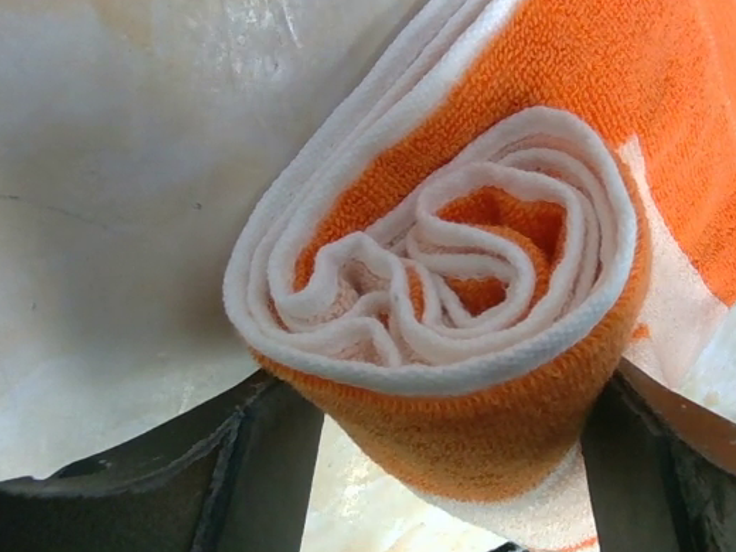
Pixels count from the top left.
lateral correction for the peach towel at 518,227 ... right
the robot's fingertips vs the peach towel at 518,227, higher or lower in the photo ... lower
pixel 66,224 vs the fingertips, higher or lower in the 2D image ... higher
